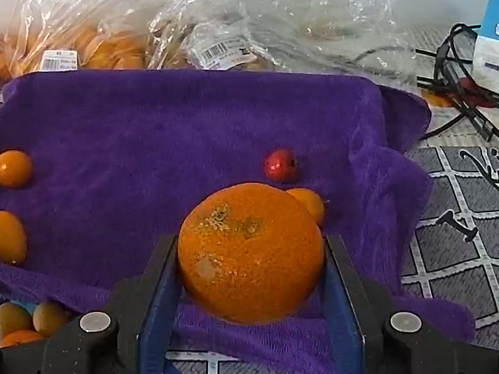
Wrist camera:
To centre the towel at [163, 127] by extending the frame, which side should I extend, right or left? Left.
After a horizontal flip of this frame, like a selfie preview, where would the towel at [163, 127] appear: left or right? Right.
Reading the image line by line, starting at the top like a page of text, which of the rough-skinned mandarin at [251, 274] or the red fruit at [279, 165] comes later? The rough-skinned mandarin.
